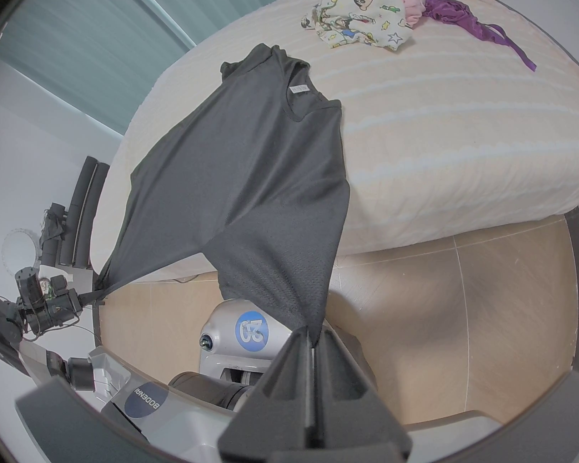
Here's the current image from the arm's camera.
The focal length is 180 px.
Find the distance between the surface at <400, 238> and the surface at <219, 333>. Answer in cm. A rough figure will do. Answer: Around 48 cm
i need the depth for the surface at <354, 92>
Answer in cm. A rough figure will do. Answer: Around 24 cm
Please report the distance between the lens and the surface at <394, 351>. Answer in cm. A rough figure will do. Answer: Around 46 cm
